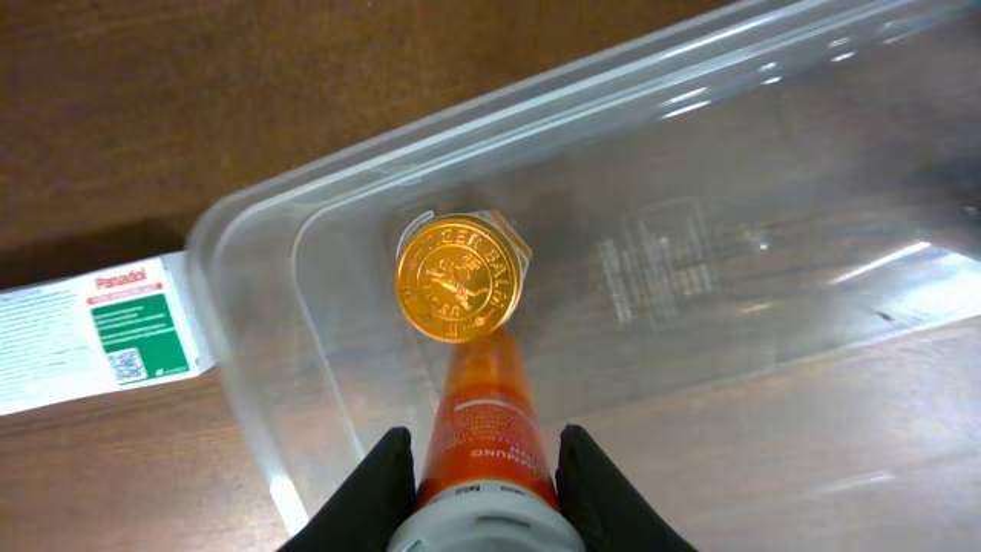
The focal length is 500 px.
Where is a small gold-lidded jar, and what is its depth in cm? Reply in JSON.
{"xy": [457, 276], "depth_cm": 15.8}
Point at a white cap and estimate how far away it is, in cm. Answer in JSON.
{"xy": [488, 523], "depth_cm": 6.7}
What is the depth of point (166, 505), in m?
0.250
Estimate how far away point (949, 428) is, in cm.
20.5
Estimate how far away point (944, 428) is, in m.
0.205
